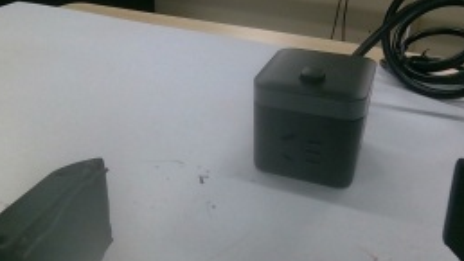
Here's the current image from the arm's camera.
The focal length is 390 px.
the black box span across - 6cm.
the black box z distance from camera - 20cm.
